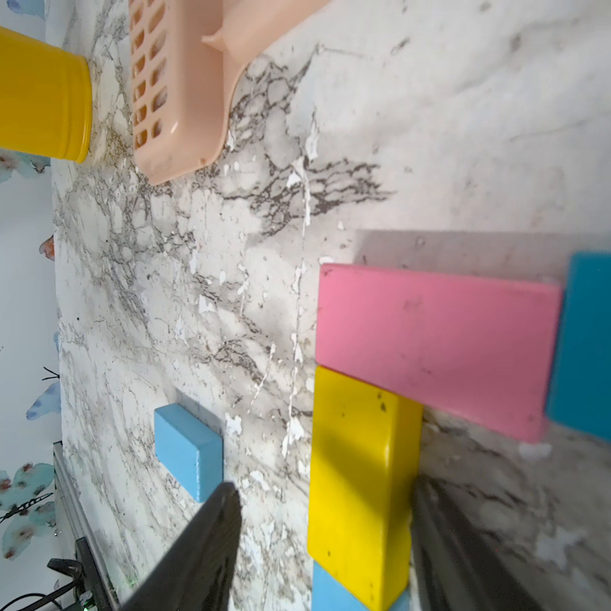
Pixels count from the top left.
Of the yellow block at 365,421 and the pink block at 447,339, the manipulator's fingertips sit nearer to the yellow block.
The lateral shift required before the jaws line up with the light blue block at 187,442 is 6.8 cm left.
The along-axis distance from the fingertips to the light blue block at 187,442 works out to 6.7 cm.
